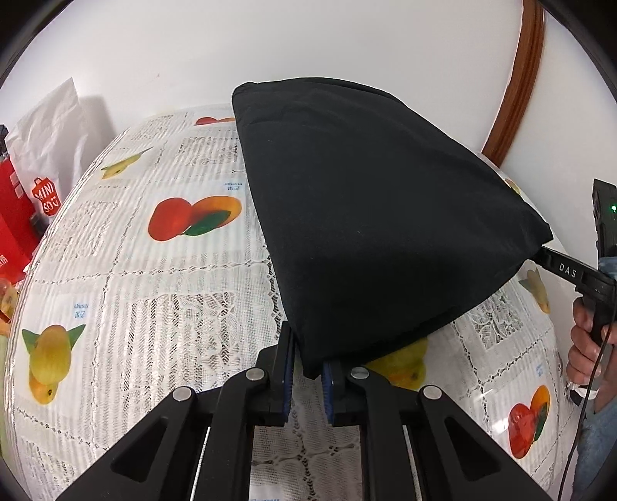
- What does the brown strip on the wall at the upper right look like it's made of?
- Wood, by the look of it
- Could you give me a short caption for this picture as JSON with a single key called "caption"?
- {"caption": "Two grippers handling a dark cloth on a fruit-patterned tablecloth"}
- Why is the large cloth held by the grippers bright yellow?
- The large cloth is actually black, not yellow.
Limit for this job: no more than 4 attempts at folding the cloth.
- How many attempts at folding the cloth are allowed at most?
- At most 4 attempts are allowed.
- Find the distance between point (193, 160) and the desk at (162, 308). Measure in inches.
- Approx. 7.6 inches.
